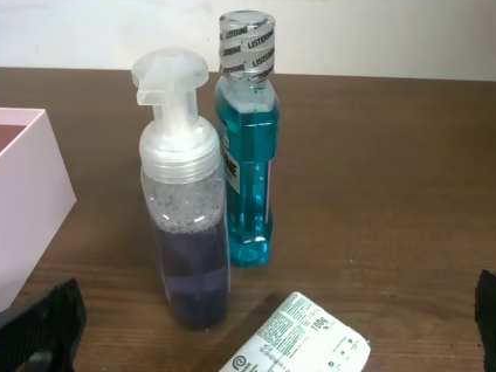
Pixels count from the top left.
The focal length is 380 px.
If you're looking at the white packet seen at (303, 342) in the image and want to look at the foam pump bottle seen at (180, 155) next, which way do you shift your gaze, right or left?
Left.
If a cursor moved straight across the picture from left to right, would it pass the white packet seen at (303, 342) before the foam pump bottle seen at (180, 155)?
No.
